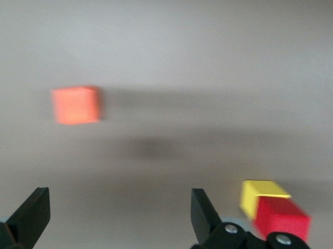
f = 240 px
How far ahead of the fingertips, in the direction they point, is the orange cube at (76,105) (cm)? About 18.6 cm, forward only.
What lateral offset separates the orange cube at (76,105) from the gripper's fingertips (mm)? 75 mm to the left to line up with the orange cube at (76,105).
